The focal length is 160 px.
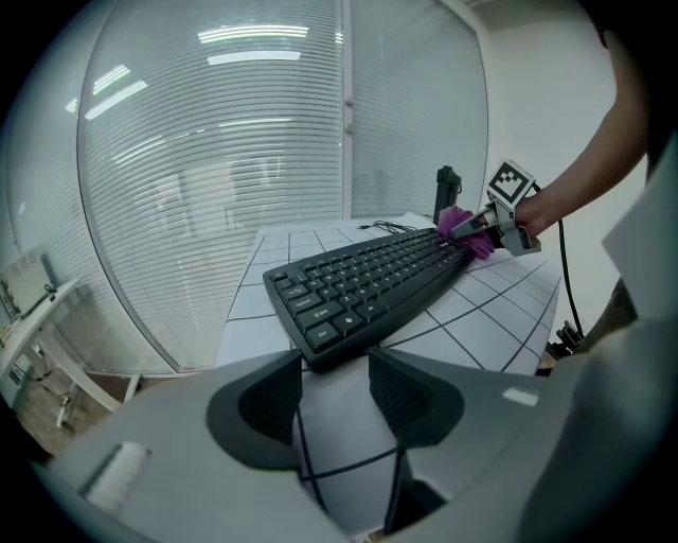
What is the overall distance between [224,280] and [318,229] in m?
0.45

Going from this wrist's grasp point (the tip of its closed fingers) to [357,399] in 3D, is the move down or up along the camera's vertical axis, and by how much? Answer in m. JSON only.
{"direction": "down", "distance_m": 0.030}

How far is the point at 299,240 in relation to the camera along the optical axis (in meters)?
0.36

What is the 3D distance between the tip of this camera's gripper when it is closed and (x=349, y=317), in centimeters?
2.4

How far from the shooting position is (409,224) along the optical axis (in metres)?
0.51

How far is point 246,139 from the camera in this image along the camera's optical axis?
0.38m

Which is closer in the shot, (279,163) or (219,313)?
(279,163)

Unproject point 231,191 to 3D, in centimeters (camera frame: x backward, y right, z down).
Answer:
(-43.9, -35.6, -26.3)

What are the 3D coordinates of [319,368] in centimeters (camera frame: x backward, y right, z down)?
(-10.0, -1.4, 6.7)

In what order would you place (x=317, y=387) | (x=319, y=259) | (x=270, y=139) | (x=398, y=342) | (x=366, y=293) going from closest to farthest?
(x=317, y=387) < (x=398, y=342) < (x=366, y=293) < (x=319, y=259) < (x=270, y=139)

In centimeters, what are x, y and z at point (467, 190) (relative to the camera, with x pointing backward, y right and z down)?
(-82.5, 85.2, -53.3)

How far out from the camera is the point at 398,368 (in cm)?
6.7

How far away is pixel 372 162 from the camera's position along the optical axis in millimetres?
564

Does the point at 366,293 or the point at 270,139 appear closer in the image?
the point at 366,293

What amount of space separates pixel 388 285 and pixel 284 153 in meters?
0.54

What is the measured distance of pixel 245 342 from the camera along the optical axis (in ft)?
0.41

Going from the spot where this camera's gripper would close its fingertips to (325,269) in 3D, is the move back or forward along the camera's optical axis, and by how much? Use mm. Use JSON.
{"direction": "forward", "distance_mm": 82}

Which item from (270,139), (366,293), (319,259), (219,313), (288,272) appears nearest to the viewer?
(366,293)

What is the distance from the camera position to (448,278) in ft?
0.63

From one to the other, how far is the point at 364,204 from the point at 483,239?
1.560 feet

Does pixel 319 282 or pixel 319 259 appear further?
pixel 319 259

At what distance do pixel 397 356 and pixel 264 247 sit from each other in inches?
12.81

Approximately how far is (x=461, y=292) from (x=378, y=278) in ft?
0.40

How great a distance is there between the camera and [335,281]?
0.559 ft

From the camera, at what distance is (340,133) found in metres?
0.47

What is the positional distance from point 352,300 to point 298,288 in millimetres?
56

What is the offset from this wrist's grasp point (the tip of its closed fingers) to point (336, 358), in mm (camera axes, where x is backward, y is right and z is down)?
(6, -10, 9)
